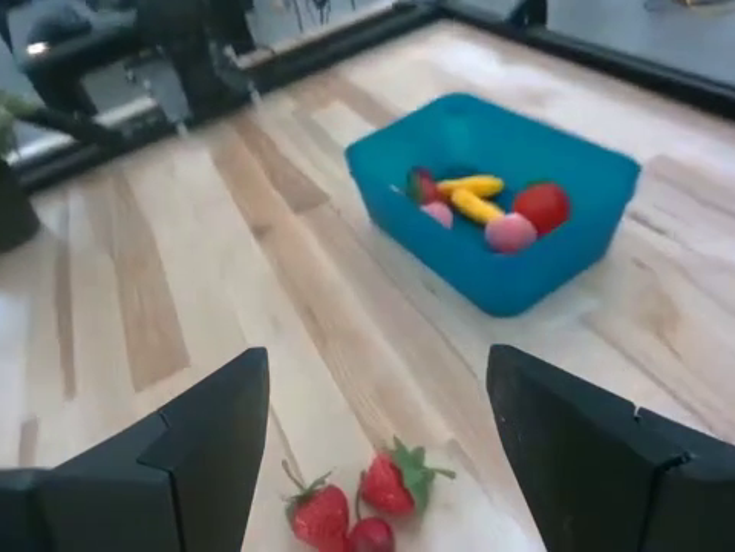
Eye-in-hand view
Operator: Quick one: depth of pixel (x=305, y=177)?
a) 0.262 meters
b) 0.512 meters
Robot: b
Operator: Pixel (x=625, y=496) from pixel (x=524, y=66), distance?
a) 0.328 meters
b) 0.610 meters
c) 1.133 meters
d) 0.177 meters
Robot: b
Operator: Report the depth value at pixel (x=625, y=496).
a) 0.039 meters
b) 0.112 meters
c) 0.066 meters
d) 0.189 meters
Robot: c
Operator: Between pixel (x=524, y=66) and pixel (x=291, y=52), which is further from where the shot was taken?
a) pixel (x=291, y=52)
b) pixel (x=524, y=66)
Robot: a
